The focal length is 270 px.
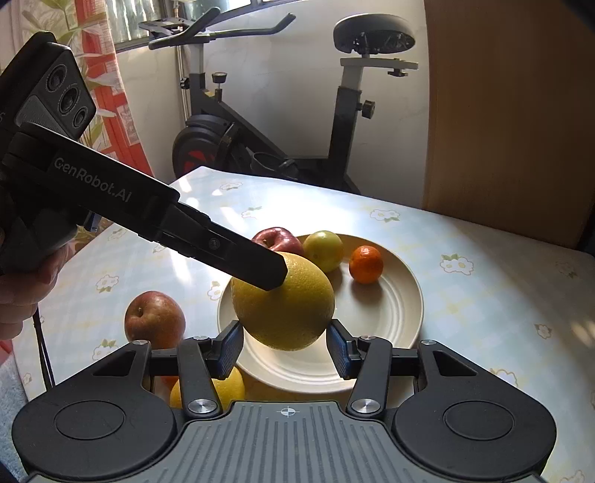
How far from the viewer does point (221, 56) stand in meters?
1.009

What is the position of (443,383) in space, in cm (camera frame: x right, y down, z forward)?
(4.2, 3.3, 6.1)

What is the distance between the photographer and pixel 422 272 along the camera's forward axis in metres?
0.300

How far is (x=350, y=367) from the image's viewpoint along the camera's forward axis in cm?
9.4

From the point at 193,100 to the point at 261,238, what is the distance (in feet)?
3.039

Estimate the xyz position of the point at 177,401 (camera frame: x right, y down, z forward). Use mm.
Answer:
(-77, 100, 167)

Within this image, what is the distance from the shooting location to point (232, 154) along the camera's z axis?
96.5cm

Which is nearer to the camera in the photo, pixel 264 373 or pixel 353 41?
pixel 264 373

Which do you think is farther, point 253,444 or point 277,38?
point 277,38

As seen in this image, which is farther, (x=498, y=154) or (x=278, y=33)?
(x=278, y=33)

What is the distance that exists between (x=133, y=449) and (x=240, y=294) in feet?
0.307

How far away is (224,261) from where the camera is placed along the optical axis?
0.103m

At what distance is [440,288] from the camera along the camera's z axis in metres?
0.276

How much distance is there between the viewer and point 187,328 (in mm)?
290

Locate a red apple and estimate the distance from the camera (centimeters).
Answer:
(154, 320), 23.3 centimeters

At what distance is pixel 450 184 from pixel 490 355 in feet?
0.919

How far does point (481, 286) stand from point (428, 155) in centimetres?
22.4

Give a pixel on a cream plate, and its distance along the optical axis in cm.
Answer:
[402,308], 25.2 cm

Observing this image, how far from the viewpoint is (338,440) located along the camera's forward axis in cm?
4.7
